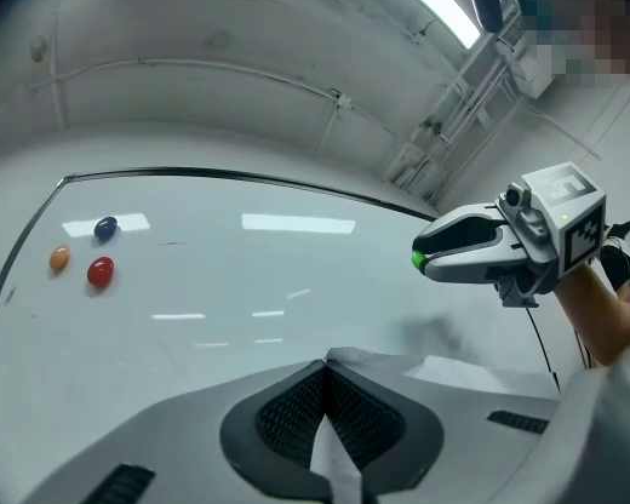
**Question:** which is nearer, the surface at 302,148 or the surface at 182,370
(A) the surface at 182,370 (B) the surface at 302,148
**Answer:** A

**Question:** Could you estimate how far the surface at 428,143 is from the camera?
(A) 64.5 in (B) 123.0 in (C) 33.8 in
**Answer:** A

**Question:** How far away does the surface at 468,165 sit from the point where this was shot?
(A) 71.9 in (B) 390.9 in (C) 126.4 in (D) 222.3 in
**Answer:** A

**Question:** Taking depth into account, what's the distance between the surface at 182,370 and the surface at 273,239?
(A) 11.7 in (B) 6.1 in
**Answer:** B

